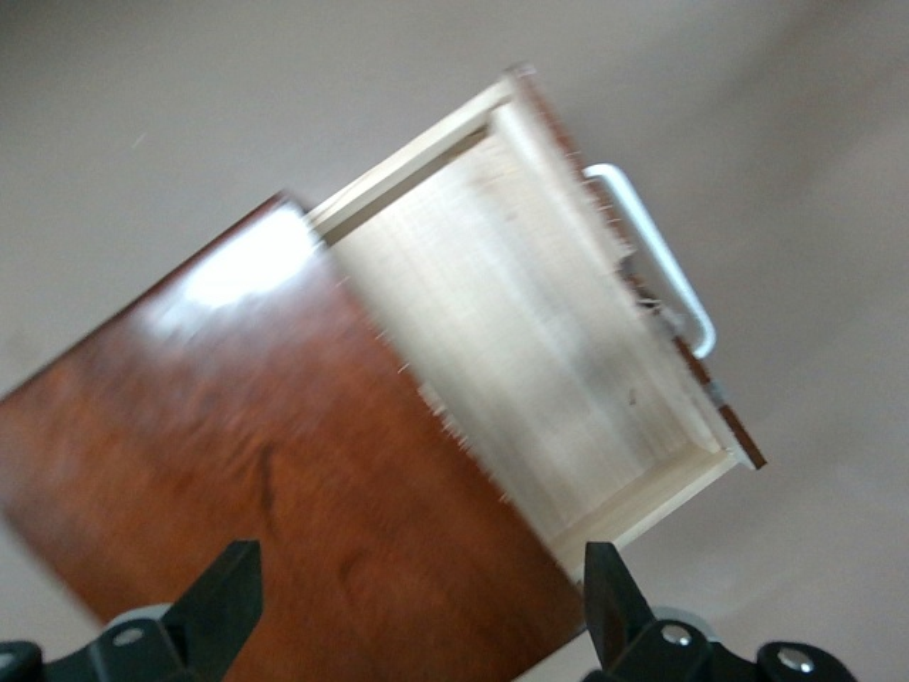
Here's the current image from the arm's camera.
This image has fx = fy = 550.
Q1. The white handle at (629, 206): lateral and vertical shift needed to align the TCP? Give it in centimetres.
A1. right by 13.5 cm, then up by 14.3 cm

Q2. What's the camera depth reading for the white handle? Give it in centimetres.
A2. about 40.2 cm

